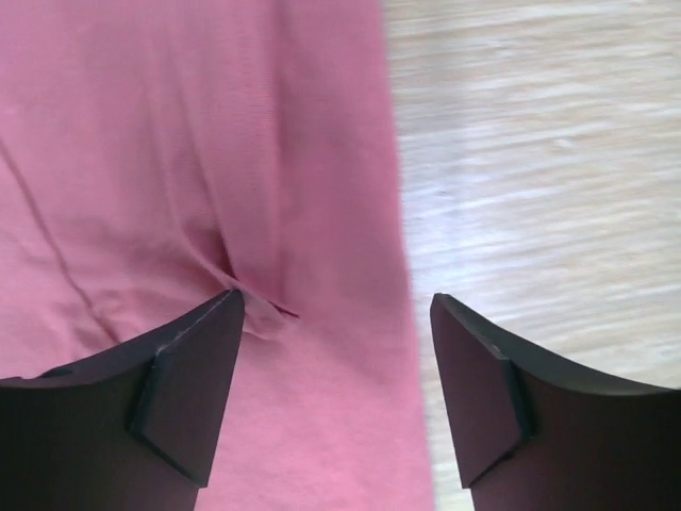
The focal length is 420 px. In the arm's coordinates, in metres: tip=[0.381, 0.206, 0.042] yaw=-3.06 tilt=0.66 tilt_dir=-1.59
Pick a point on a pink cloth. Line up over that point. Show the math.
Pink cloth: pixel (178, 133)
Where the gripper would land: (331, 287)
Offset right in the image ≈ -0.055 m
Offset up in the image ≈ 0.060 m
Image right, in the arm's axes = (cos(yaw), sin(yaw)) = (cos(-3.06), sin(-3.06)) = (-0.997, -0.082)
Image up, in the arm's axes = (-sin(yaw), cos(yaw)) = (0.082, -0.997)
Move = offset right × image right + offset up × image up = -0.055 × (-0.997, -0.082) + 0.060 × (0.082, -0.997) = (0.060, -0.055) m
Goal = tip + move = (0.381, 0.206) + (0.060, -0.055) = (0.441, 0.151) m
Distance to move = √(0.060² + (-0.055)²) = 0.081 m
Lined up before moving (within 0.02 m)? 0.081 ≥ 0.02, so no
